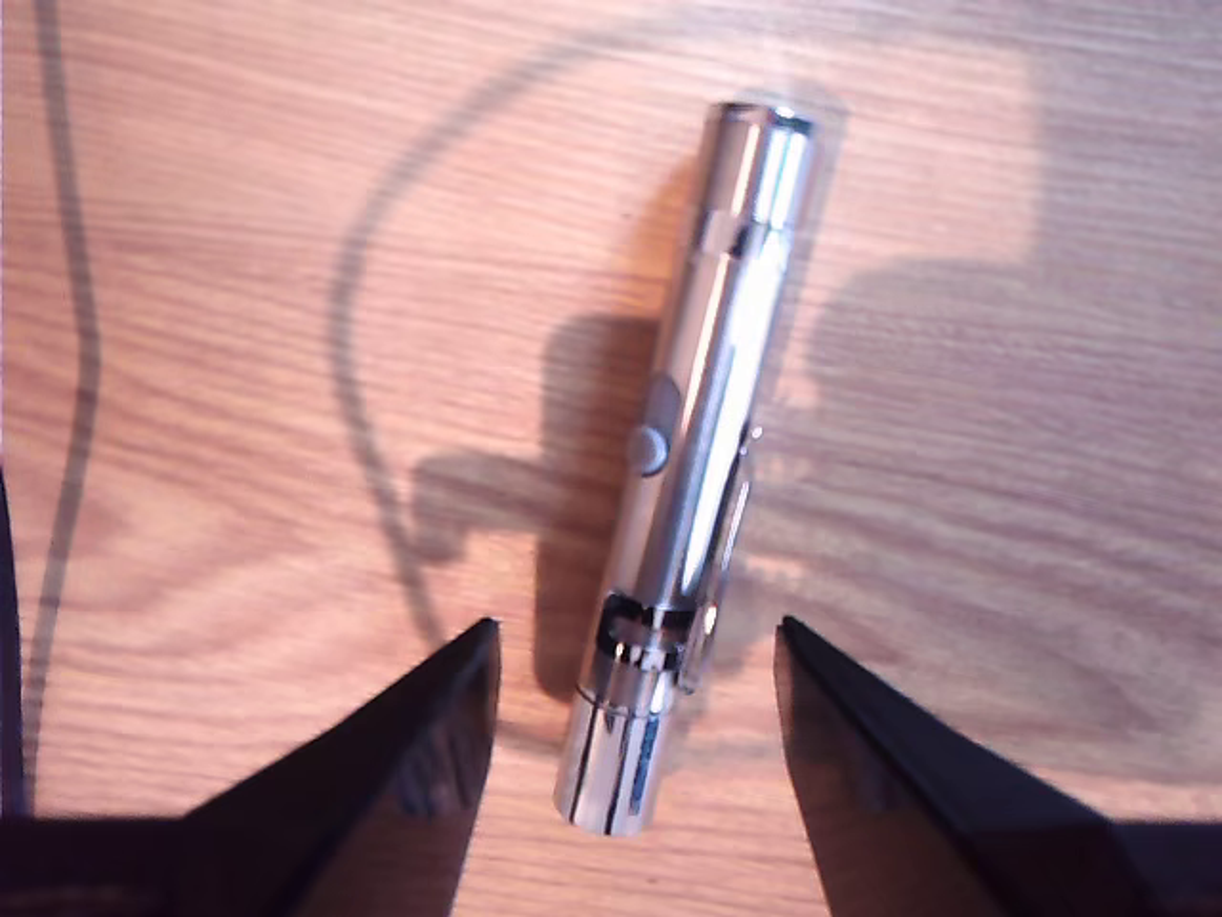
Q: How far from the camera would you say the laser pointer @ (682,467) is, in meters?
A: The depth is 0.126 m.
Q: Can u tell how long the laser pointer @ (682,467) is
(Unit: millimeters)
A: close to 113 mm
